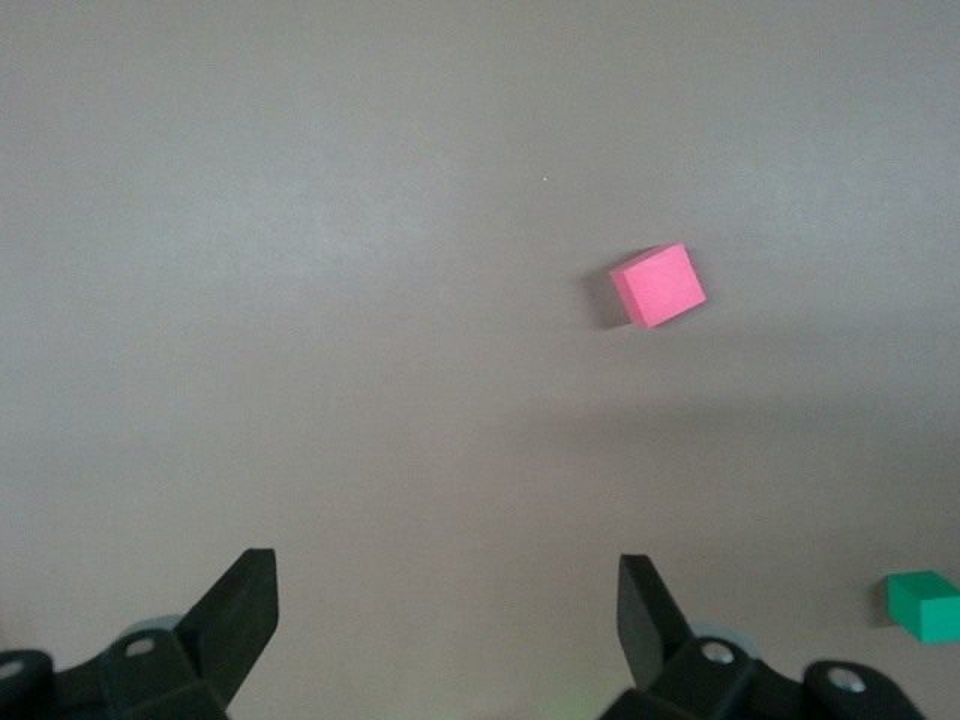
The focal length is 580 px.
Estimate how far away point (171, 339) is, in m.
0.61
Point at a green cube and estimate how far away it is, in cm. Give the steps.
Pixel: (921, 599)
Endpoints: (924, 572), (924, 641)
Size in the image = 641 - 572 = 69 px
Physical size: about 7.2 cm
Depth = focal length * physical size / size in the image = 580 * 7.2 / 69 = 60.5 cm
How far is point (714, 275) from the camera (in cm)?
59.2
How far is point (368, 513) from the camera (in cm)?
63.7
